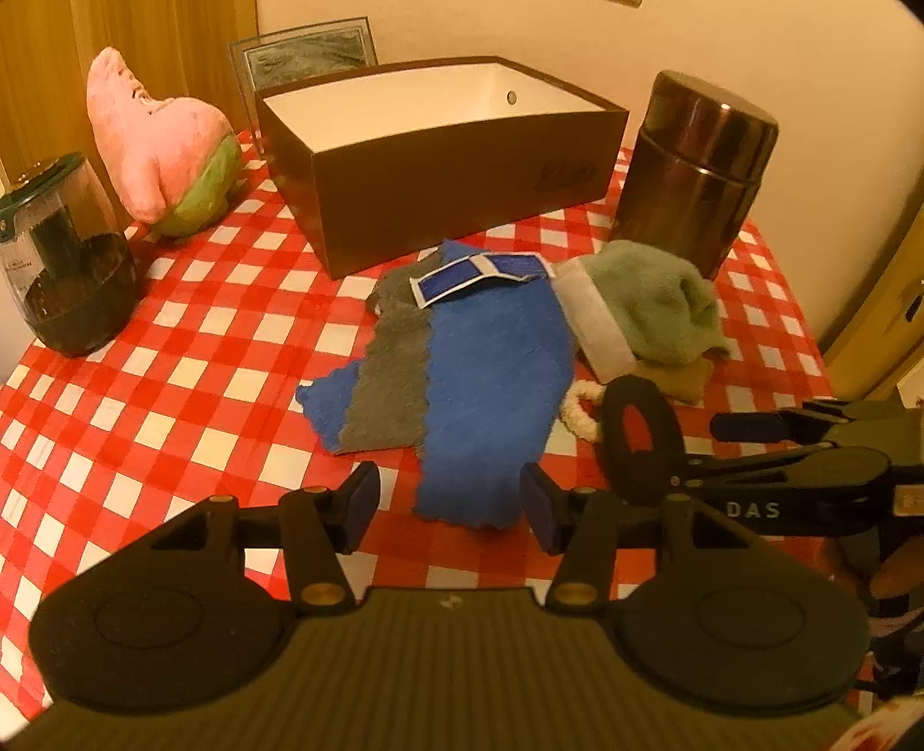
From the camera's view, compared with the pink plush, is the brown box near (386, 160) right or left? Right.
Which direction in the image, down or up, should the pink plush be moved toward the blue cloth near (502, 358)? Down.
Which side of the image would the pink plush move toward on its way to the blue cloth near (502, 358), the left or the right? Right.
To get to the blue cloth near (502, 358), what vertical direction in the photo does the brown box near (386, 160) need to move in? Down.
Is the blue cloth near (502, 358) under 180 mm wide? (yes/no) Yes.
